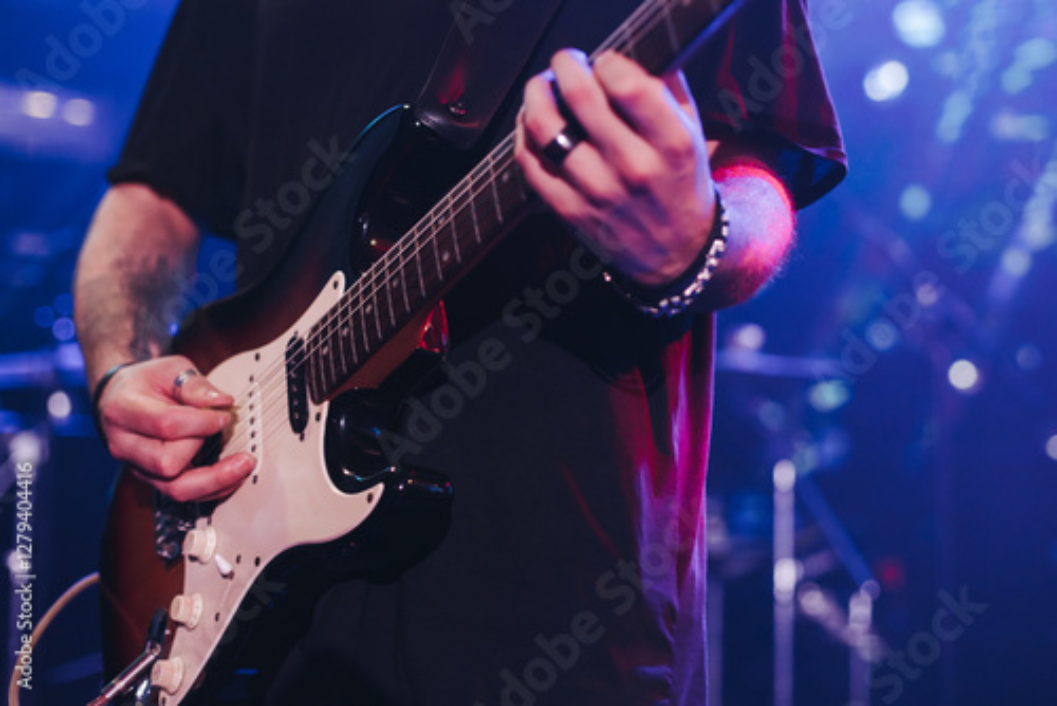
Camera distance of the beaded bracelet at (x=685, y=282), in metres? Around 0.883 metres.
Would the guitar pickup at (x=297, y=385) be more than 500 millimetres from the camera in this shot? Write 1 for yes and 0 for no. 1
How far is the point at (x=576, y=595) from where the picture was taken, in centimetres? Around 93.4 centimetres.
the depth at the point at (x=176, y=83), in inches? Around 52.5 inches.
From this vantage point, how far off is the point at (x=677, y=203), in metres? Around 0.852 metres.
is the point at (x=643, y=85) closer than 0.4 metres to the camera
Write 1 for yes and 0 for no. 0
